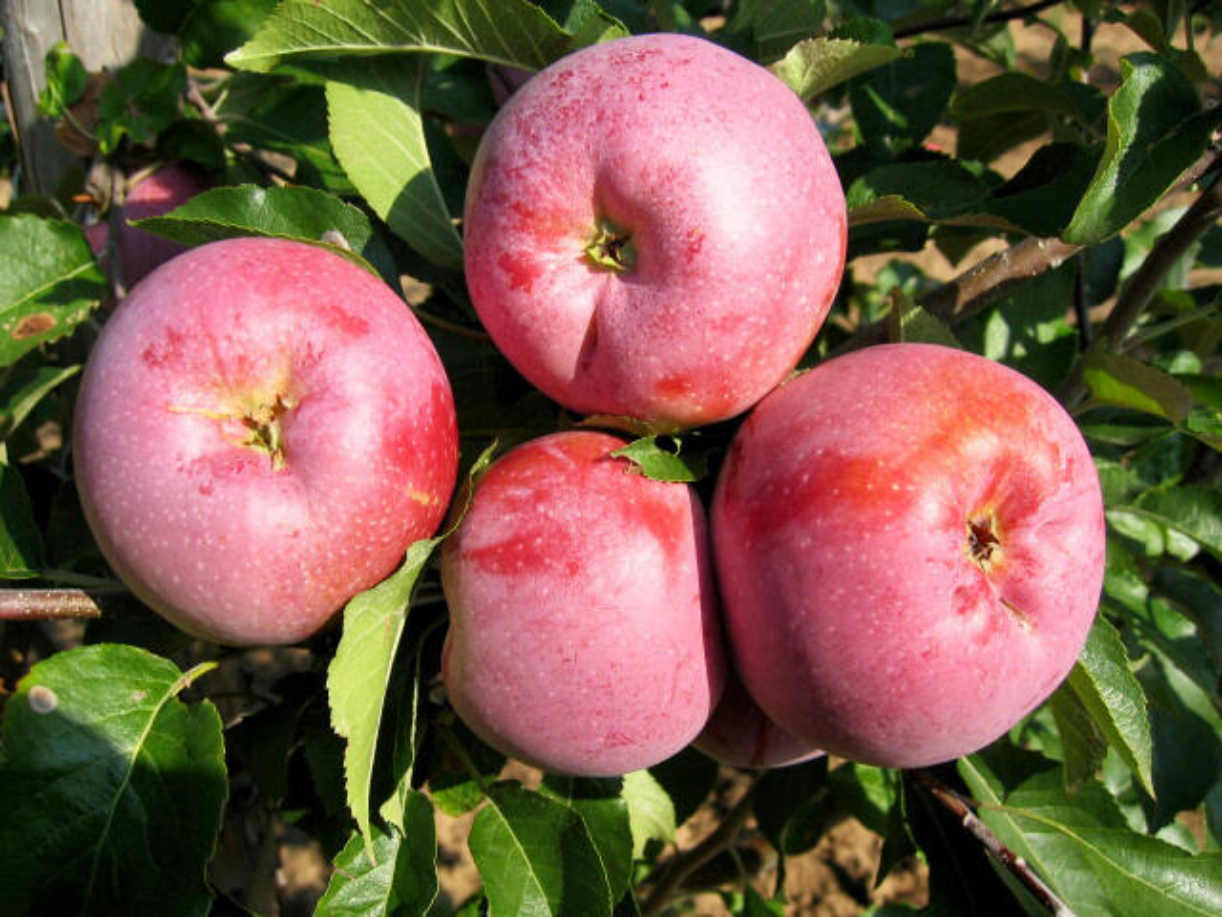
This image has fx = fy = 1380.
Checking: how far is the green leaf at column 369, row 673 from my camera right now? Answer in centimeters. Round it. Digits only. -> 27
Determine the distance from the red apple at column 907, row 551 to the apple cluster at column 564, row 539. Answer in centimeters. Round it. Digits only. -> 7
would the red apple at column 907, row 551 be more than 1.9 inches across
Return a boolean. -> true
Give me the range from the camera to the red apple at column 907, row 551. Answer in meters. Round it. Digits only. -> 0.26
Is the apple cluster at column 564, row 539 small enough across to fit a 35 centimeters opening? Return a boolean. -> true
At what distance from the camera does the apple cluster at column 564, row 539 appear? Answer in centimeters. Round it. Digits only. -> 27
